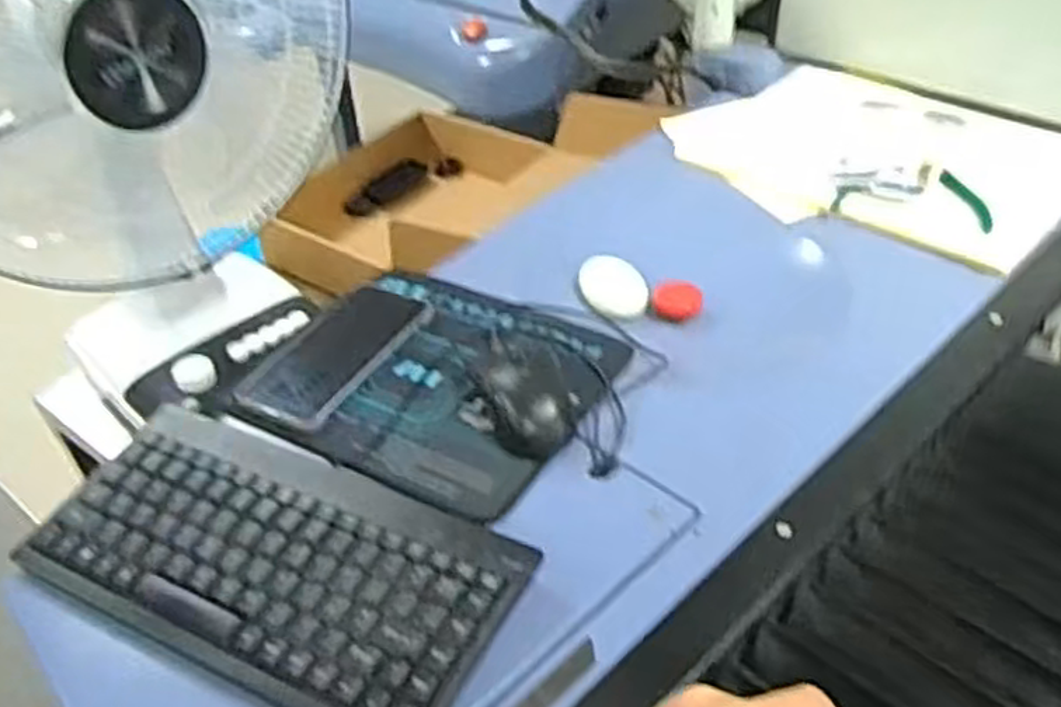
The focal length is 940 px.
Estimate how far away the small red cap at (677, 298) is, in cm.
77.1
